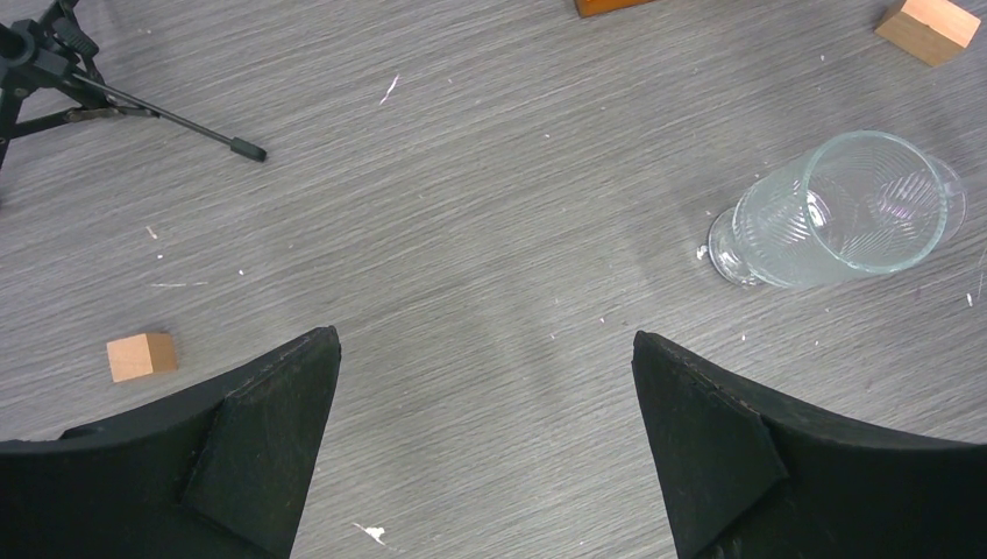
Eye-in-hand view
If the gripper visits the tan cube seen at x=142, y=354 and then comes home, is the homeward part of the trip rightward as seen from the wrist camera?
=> yes
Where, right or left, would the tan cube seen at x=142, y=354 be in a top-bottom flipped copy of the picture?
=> left
